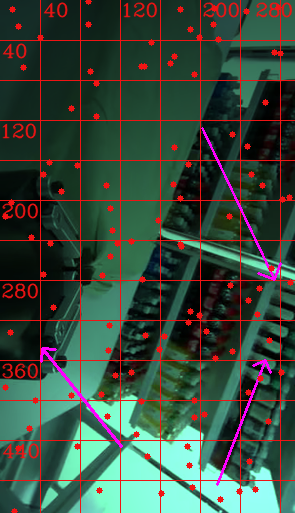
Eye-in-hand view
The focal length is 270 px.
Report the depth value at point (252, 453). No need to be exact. 1101mm
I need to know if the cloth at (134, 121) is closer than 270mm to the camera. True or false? false
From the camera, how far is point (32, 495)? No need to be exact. 2032mm
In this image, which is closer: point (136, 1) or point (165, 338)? point (136, 1)
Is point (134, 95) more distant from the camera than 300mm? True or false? true
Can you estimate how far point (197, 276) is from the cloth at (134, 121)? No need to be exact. 966mm
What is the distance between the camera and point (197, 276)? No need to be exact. 1288mm
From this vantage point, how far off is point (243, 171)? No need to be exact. 1263mm
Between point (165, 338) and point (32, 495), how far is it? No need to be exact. 1889mm
